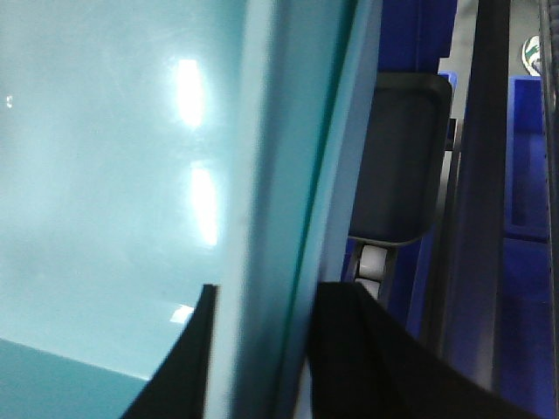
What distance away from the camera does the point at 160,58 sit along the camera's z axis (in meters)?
0.18

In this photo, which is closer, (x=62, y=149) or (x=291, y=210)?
(x=291, y=210)

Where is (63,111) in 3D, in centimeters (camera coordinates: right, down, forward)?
(-10.0, -3.9, 20.3)

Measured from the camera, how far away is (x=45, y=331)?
0.700 ft

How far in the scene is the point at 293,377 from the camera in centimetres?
9.7

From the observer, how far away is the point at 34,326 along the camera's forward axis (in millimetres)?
216

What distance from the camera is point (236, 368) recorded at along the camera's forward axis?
7.5cm

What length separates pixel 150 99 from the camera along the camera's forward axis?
185 millimetres

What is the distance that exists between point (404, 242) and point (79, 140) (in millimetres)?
285

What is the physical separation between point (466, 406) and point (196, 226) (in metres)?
0.14

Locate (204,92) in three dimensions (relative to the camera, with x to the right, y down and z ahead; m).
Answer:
(-0.030, -0.041, 0.174)

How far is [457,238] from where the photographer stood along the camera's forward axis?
1.094ft

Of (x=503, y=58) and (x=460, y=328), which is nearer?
(x=460, y=328)

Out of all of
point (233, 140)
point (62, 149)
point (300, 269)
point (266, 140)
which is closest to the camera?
point (266, 140)

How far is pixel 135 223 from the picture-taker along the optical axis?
7.59 inches

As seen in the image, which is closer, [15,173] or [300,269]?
[300,269]

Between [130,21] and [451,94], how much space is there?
37.5 centimetres

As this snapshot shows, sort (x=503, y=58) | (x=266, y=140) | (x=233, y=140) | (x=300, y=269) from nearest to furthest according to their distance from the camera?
(x=266, y=140) < (x=300, y=269) < (x=233, y=140) < (x=503, y=58)

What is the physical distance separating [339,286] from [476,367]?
22.7 cm

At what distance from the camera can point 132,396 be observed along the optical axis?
0.644ft

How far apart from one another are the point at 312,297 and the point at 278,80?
5.1 centimetres

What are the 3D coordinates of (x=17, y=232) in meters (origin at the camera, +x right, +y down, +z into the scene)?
(-0.130, 0.019, 0.216)

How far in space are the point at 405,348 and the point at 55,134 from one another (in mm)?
189
